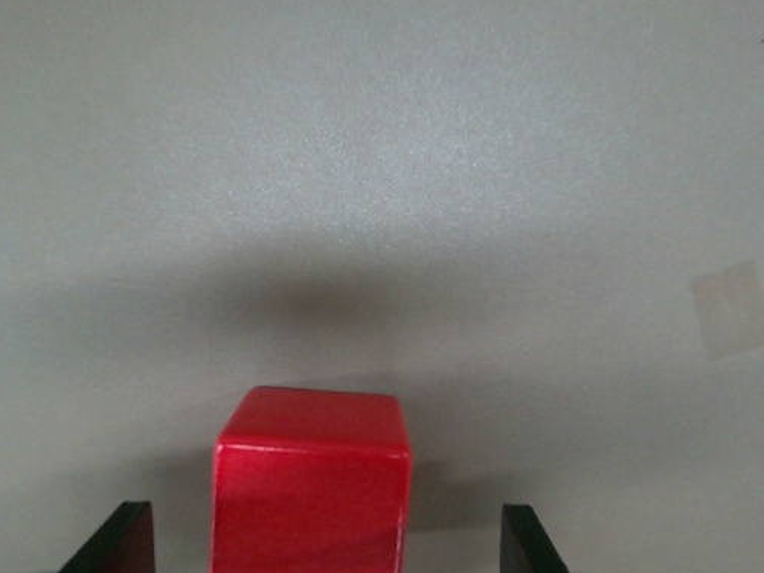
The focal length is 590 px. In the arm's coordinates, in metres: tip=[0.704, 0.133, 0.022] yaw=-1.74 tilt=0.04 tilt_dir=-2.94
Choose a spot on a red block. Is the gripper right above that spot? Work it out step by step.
Red block: at (311, 506)
Going straight down, the gripper lands at: (329, 517)
Error right in the picture ≈ -0.004 m
Error up in the picture ≈ 0.010 m
Picture right, in the arm's axes = (cos(yaw), sin(yaw)) = (cos(-1.74), sin(-1.74)) = (-0.168, -0.986)
Picture up, in the arm's axes = (-sin(yaw), cos(yaw)) = (0.986, -0.168)
Move = error right × picture right + error up × picture up = -0.004 × (-0.168, -0.986) + 0.010 × (0.986, -0.168) = (0.011, 0.002) m
Goal = tip + move = (0.704, 0.133) + (0.011, 0.002) = (0.715, 0.135) m
Distance to move = √(0.011² + 0.002²) = 0.011 m
Lined up (within 0.02 m)? 0.011 < 0.02, so yes
